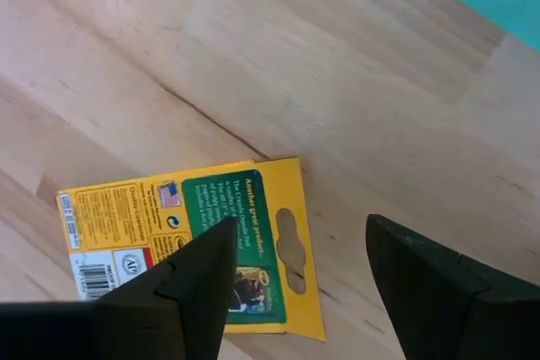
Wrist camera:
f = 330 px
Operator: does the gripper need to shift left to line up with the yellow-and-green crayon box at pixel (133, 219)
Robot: yes
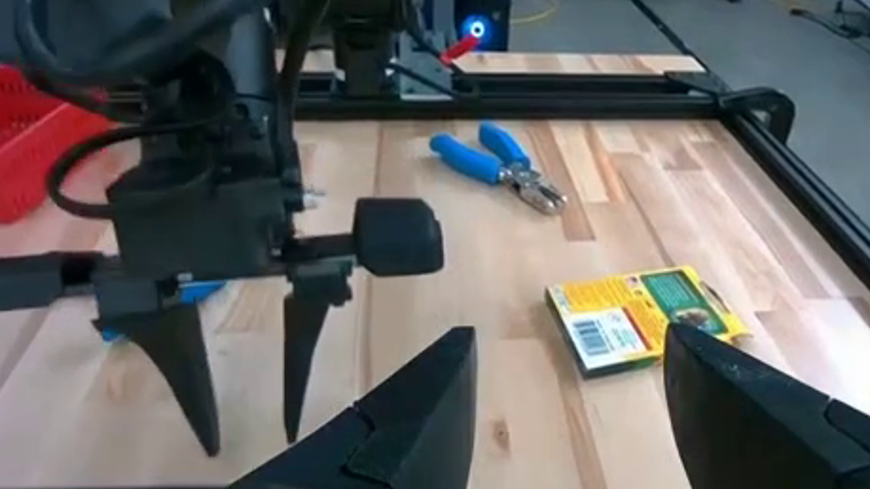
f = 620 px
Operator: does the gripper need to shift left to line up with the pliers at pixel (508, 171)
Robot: yes
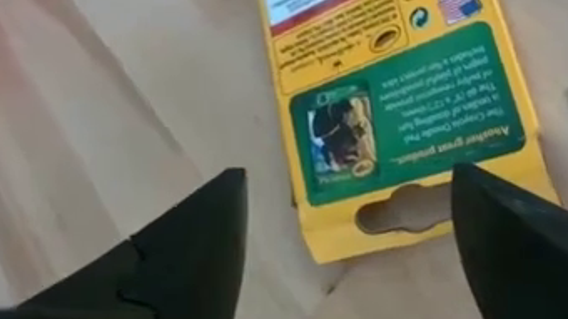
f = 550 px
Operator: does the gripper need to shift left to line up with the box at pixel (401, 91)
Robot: no
